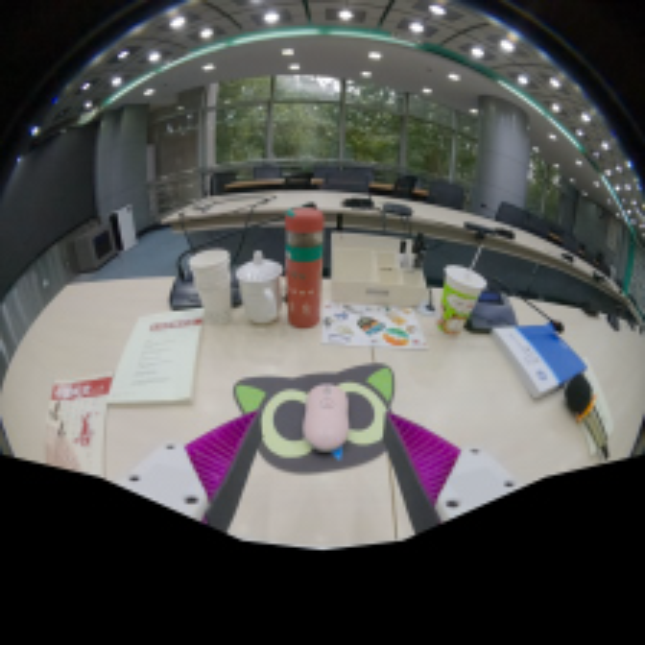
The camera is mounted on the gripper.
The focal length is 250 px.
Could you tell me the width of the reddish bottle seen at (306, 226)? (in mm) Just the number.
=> 59
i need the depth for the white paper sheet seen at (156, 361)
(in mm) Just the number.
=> 381
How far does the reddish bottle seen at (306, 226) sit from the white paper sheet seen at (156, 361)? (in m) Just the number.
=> 0.35
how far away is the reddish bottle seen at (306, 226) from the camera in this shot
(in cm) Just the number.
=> 38
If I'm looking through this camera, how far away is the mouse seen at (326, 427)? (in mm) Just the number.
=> 283
